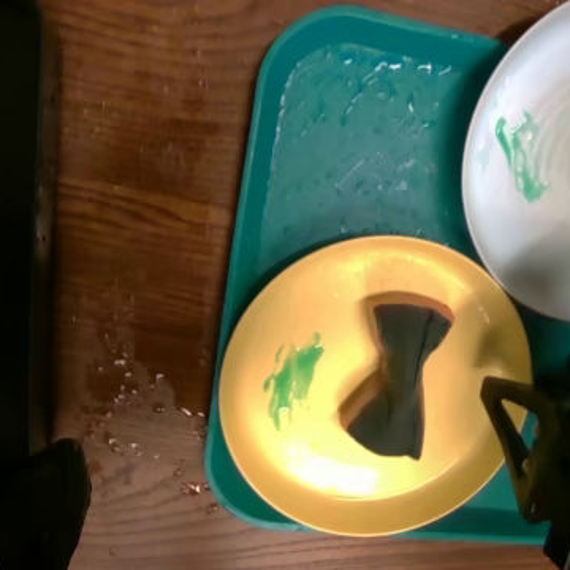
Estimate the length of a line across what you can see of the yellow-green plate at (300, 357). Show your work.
Actual size: about 18.6 cm
Opposite edges: (322, 529), (421, 239)
Apparent size = sqrt((421 - 322)^2 + (529 - 239)^2) = 306 px
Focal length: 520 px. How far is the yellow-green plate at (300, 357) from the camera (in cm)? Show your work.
Distance = focal length * actual size / apparent size = 520 * 18.6 / 306 = 31.6 cm
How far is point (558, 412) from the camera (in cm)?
23.3
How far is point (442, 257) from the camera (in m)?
0.300
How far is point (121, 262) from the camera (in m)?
0.287
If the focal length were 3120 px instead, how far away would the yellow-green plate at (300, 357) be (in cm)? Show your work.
Distance = focal length * actual size / apparent size = 3120 * 18.6 / 306 = 189.6 cm
